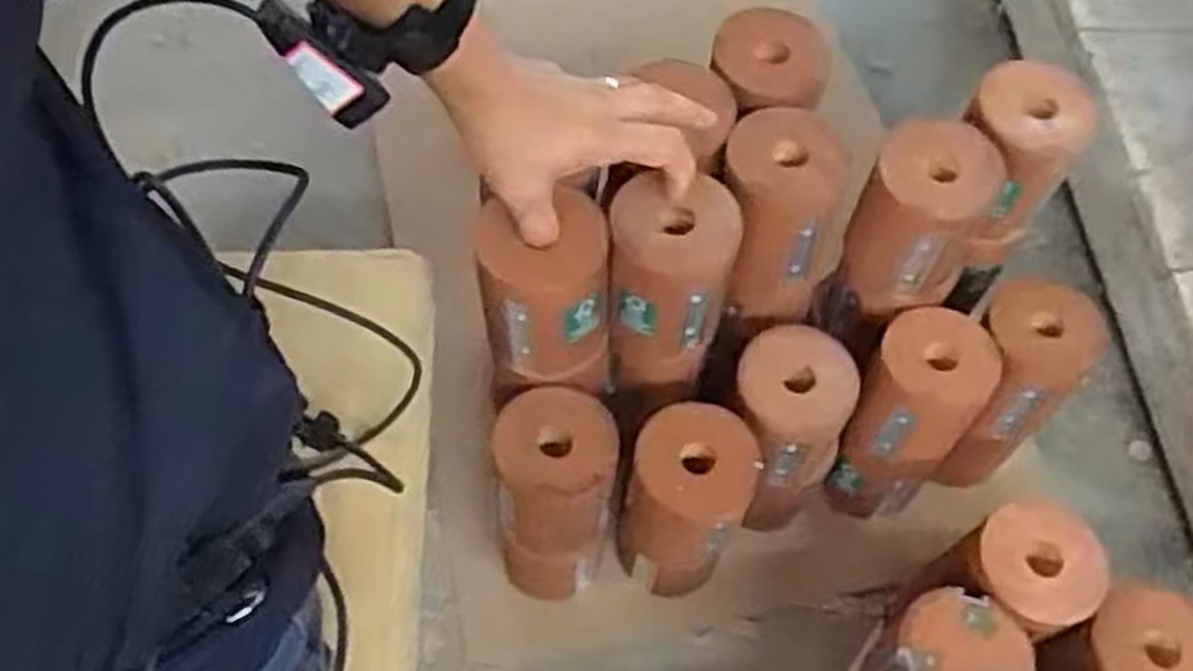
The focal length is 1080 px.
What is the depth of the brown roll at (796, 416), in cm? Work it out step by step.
Endpoints: (778, 325), (778, 529)
Actual size ≈ 14.7 cm
Apparent size = 529 − 325 = 204 px
Distance from the camera = focal length × actual size / apparent size = 1080 × 14.7 / 204 = 77.8 cm
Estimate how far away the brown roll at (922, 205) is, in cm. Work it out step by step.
Endpoints: (962, 122), (874, 315)
Actual size ≈ 14.3 cm
Apparent size = √((962 − 874)² + (315 − 122)²) = 212 px
Distance from the camera = focal length × actual size / apparent size = 1080 × 14.3 / 212 = 72.8 cm
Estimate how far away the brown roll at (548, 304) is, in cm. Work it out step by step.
Endpoints: (564, 185), (573, 387)
Actual size ≈ 12.5 cm
Apparent size = √((573 − 564)² + (387 − 185)²) = 202 px
Distance from the camera = focal length × actual size / apparent size = 1080 × 12.5 / 202 = 66.8 cm
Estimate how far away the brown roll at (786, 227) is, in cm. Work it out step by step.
Endpoints: (786, 107), (786, 320)
Actual size ≈ 14.3 cm
Apparent size = 320 − 107 = 213 px
Distance from the camera = focal length × actual size / apparent size = 1080 × 14.3 / 213 = 72.5 cm
